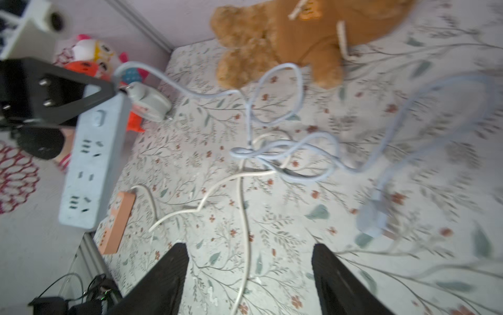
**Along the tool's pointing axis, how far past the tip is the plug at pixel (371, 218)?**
approximately 4.2 inches

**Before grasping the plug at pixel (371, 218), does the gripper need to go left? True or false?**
false

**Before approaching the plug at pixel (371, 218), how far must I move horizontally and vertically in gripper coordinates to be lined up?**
right 6.2 inches, down 3.2 inches

